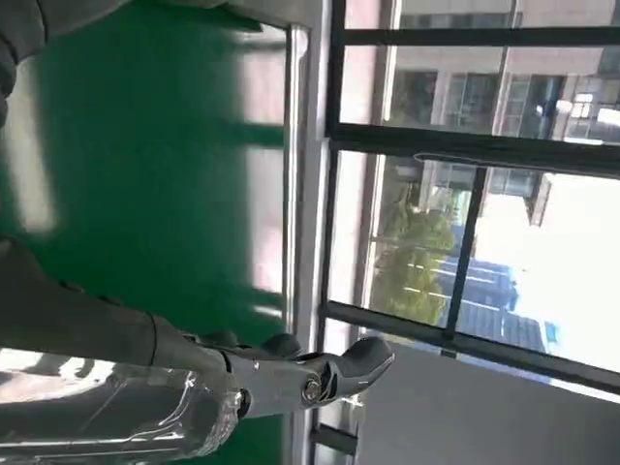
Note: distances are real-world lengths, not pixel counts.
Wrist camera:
[INFO] point-to-point distance the spot at pixel 554,26–the spot at pixel 583,163: 0.76 metres
[INFO] the spot at pixel 583,163 distance to camera: 2.37 metres
[INFO] the spot at pixel 554,26 camera depth: 2.33 metres
[INFO] the spot at pixel 562,150 camera distance: 2.40 metres
